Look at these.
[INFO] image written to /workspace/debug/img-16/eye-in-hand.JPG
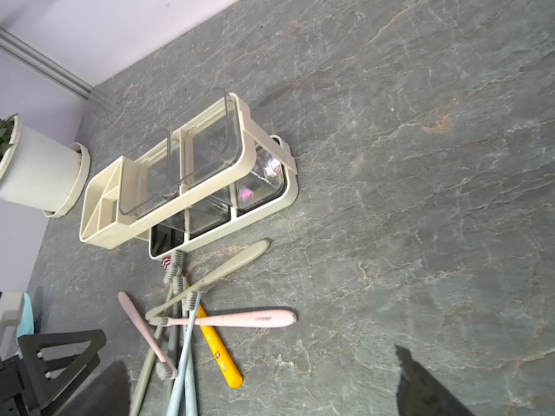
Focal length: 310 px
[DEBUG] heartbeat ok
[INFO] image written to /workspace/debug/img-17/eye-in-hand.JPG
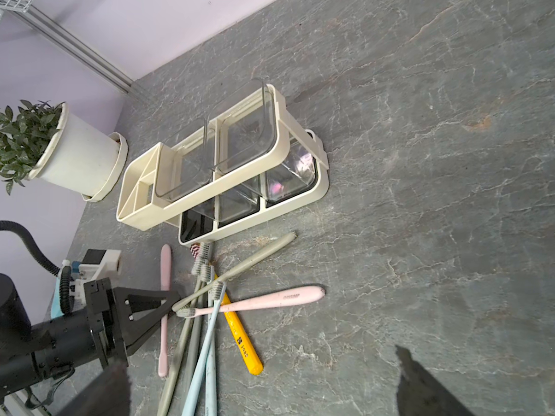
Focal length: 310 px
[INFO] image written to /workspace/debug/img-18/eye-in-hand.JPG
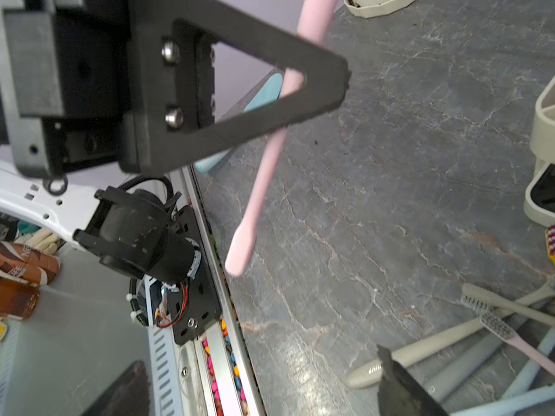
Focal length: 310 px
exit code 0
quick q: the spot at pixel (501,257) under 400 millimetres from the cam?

yes

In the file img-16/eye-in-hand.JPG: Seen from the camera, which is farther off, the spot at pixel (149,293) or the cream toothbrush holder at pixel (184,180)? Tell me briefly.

The spot at pixel (149,293) is more distant.

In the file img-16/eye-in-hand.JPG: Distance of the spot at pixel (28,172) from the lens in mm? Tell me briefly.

Approximately 555 millimetres.

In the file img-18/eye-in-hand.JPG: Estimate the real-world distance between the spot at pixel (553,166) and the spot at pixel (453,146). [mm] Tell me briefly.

It's about 83 millimetres.

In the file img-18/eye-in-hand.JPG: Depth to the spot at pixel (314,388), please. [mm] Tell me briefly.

I'd estimate 283 millimetres.

